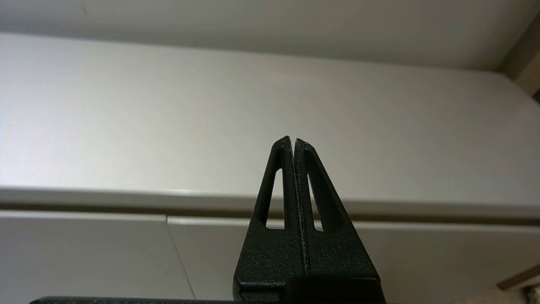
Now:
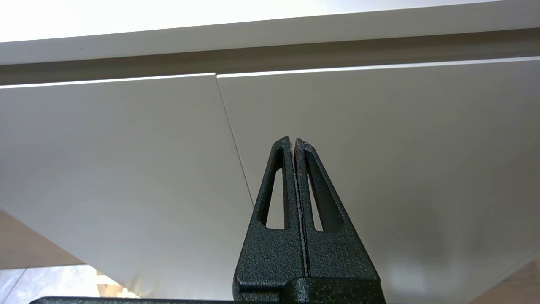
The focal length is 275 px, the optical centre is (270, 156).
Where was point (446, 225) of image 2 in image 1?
out of view
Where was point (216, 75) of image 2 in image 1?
[166, 219]
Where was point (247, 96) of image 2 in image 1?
[198, 236]
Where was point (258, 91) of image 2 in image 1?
[210, 233]
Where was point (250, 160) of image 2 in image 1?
[195, 272]
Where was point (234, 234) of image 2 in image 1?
out of view
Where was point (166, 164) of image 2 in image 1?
[103, 270]
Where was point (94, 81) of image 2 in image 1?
[27, 215]
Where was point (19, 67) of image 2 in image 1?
out of view
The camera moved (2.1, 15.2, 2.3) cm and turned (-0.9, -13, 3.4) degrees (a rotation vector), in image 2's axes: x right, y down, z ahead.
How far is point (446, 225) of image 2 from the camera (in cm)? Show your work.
In image 1: out of view, so can't triangulate
Estimated depth ≈ 45.5 cm
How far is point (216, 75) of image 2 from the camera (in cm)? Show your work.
In image 1: (166, 219)
Lens distortion: small
Without the rotation = (166, 219) rotated by (0.9, 13, -3.4) degrees = (236, 215)
Parallax in y = 215 − 75 = 140 px
Pixels from centre = 215 − 156 = 59 px
Depth = (focal length × move down − pixels from centre × move ahead) / parallax = (275 × 15.2 − 59 × 2.3) / 140 = (4180 − 135.7) / 140 = 4044.3 / 140 = 28.9 cm
